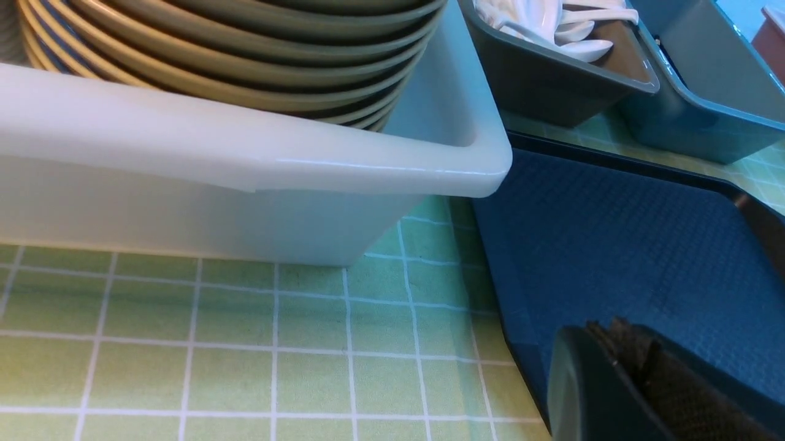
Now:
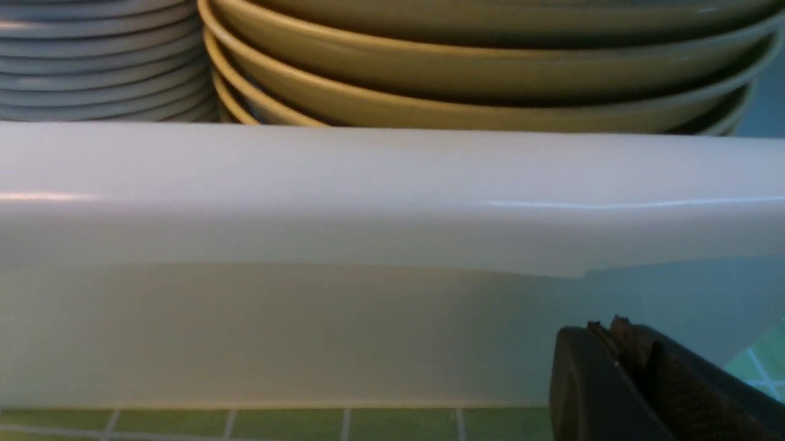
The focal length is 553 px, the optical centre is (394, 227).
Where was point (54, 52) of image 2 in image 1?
out of view
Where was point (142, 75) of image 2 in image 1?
out of view
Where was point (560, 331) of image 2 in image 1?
on the gripper
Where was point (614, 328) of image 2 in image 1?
on the gripper
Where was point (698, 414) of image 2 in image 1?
on the gripper
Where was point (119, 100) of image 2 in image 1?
out of view
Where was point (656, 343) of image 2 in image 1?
on the gripper
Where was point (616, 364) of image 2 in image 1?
on the gripper
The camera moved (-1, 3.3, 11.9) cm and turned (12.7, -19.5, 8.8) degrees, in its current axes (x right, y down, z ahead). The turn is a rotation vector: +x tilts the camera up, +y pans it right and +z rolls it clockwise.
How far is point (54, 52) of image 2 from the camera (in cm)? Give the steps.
Match in image 1: out of view, so can't triangulate
Depth by eye ≈ 19.7 cm
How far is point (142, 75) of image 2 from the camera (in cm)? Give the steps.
Match in image 1: out of view, so can't triangulate
Depth by eye ≈ 21.4 cm
